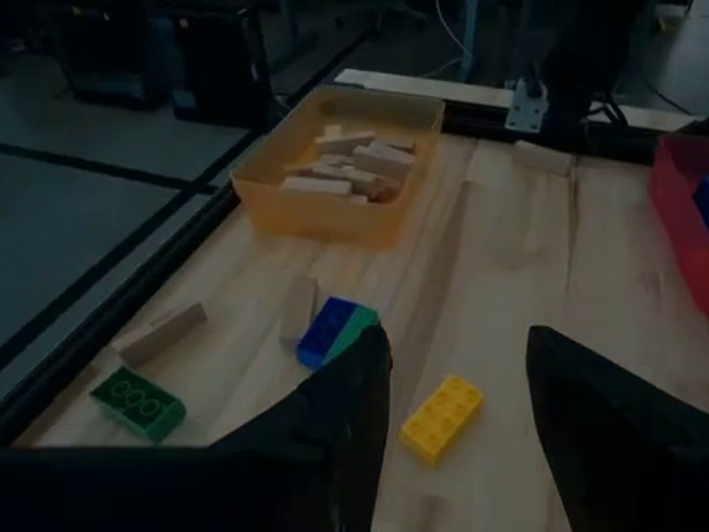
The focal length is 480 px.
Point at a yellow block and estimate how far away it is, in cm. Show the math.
Position in the image: (443, 417)
Edge pixels: (412, 453), (470, 384)
Size in pixels = sqrt((470 - 412)^2 + (453 - 384)^2) = 90 px
True size: about 6.8 cm
Distance = focal length * true size / size in pixels = 480 * 6.8 / 90 = 36.3 cm
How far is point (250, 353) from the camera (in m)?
0.414
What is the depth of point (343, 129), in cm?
68.6
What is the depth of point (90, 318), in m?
0.413
